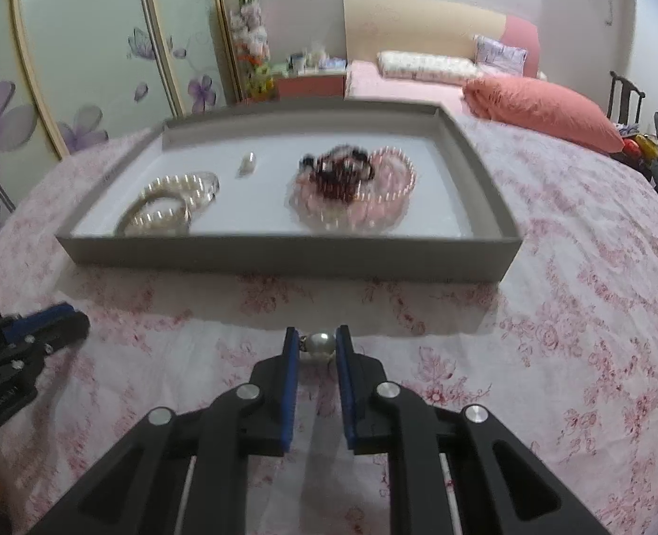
In this image, the depth of the spot at (x=385, y=237) is roughly 12.8 cm.
A straight line from the spot at (x=71, y=200) to the spot at (x=510, y=134) would be 57.3 cm long.
The spot at (x=71, y=200) appears at a camera distance of 25.9 cm.
